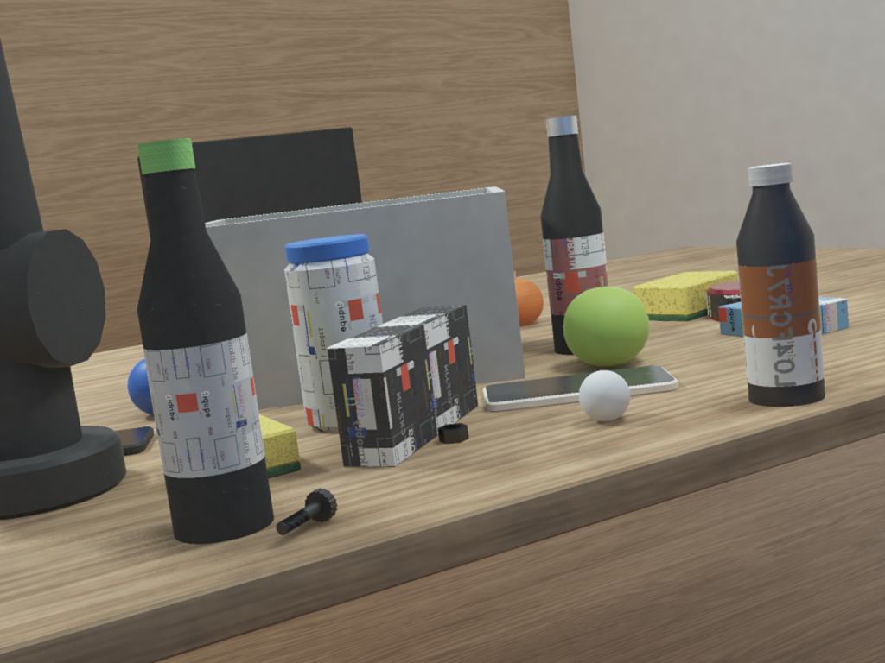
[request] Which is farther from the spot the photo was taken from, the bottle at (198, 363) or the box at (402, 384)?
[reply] The box.
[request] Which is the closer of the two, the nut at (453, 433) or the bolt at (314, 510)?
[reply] The bolt.
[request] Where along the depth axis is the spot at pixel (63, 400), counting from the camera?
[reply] Approximately 76.3 cm.
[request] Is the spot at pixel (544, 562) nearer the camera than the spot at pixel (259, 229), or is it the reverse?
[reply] The spot at pixel (259, 229).
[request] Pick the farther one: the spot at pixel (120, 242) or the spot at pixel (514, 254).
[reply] The spot at pixel (514, 254).
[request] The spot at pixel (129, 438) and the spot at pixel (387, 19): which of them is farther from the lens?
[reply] The spot at pixel (387, 19).
